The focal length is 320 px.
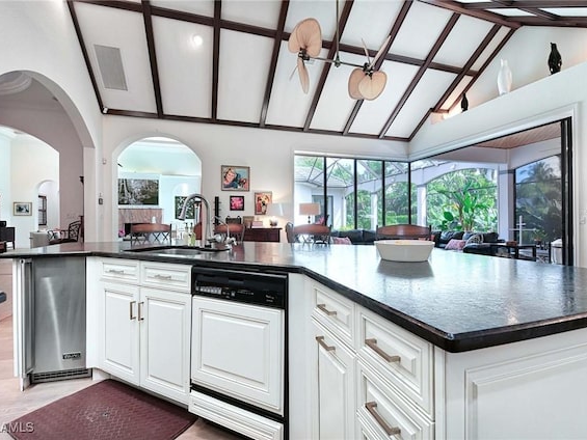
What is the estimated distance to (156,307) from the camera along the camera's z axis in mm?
1847

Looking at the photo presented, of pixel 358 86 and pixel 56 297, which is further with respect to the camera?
pixel 358 86

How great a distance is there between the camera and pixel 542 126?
477cm

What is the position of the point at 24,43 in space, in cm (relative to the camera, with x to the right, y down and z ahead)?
(-275, -181, 327)

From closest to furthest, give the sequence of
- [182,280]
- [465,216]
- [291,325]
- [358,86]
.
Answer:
1. [291,325]
2. [182,280]
3. [358,86]
4. [465,216]

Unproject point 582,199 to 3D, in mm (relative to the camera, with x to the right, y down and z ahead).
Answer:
(3789, -267, 4148)

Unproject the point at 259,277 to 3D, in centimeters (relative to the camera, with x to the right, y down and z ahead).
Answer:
(-16, 27, 150)

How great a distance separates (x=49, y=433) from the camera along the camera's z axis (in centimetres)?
168

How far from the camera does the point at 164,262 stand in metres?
1.83

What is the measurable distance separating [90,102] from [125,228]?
4.84 metres

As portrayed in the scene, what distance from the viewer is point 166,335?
1.80 meters

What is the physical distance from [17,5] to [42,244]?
18.3 ft

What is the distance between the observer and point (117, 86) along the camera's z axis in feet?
18.1

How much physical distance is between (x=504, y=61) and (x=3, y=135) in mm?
13562

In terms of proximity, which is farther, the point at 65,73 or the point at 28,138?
the point at 28,138

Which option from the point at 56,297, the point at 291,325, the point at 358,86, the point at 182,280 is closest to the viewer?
the point at 291,325

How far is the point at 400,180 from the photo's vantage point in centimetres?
809

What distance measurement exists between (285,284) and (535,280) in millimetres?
924

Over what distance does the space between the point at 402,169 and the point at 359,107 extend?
2.29 m

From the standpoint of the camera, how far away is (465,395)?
0.61 metres

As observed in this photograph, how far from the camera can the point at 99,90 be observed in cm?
551

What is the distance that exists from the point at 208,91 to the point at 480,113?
16.5 ft
